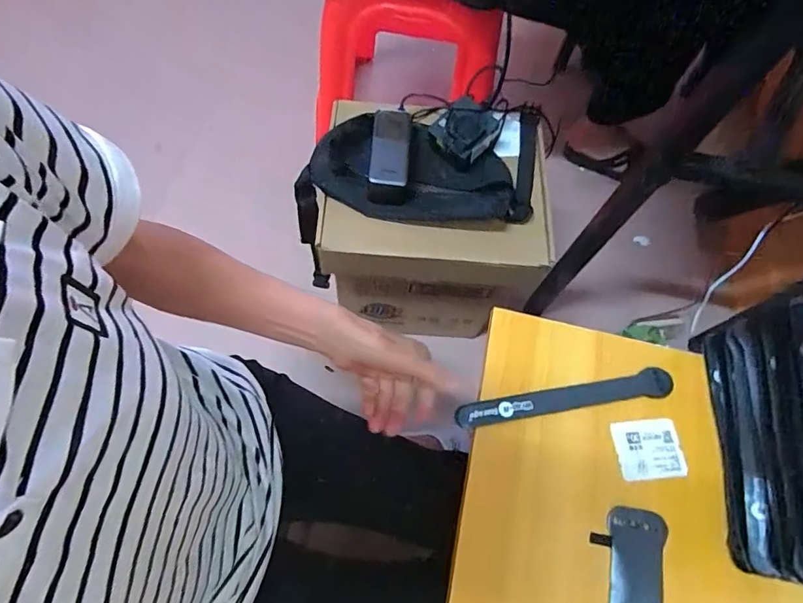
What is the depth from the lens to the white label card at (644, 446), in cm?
42.4
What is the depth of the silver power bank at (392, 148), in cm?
66.6
